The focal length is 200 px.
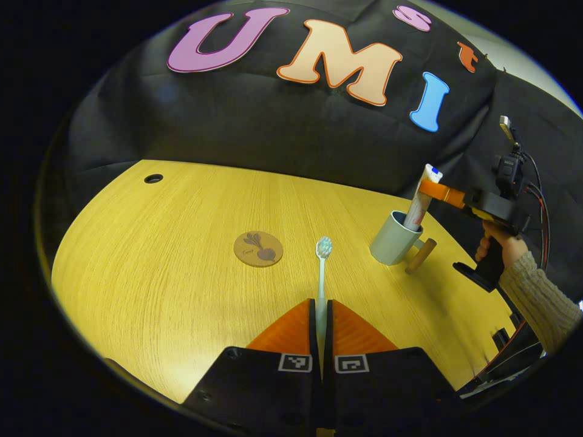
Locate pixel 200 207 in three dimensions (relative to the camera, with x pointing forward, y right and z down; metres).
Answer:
(0.362, -0.184, -0.024)

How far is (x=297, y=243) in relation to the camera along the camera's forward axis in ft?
1.11

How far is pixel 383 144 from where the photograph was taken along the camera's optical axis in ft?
1.72

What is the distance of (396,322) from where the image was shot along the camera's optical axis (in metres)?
0.21

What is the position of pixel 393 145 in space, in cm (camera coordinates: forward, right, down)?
(52.9, 32.3, -27.5)

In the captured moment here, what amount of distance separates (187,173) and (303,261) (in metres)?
0.41

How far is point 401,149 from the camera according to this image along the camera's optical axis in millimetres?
535

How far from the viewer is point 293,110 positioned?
1.441ft

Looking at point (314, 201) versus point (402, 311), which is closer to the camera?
point (402, 311)

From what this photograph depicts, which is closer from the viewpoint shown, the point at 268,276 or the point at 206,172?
the point at 268,276

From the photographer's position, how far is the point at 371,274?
11.94 inches

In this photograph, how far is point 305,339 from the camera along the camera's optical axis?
8.6cm

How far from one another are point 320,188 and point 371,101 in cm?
34.2

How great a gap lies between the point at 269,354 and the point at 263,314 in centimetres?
15.5

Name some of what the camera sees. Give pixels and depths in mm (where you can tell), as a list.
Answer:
- coaster [257,249]: 301 mm
- brush [322,273]
- paste [422,203]: 260 mm
- cup [392,241]: 304 mm

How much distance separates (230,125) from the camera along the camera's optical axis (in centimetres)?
44.4

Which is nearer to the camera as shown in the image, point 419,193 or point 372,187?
point 419,193

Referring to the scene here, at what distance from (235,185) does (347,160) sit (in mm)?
340
